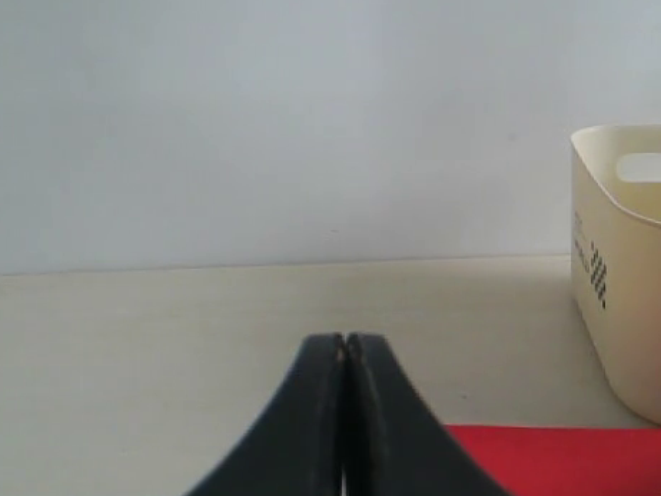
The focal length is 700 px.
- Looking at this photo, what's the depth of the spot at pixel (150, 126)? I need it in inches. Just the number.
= 24.3
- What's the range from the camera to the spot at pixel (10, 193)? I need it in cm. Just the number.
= 65.3
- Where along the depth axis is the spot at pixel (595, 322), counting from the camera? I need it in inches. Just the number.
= 19.1
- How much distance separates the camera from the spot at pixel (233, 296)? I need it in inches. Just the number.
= 24.6
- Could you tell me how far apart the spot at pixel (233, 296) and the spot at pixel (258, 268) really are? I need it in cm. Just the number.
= 5.8
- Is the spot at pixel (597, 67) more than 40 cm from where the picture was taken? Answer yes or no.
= yes
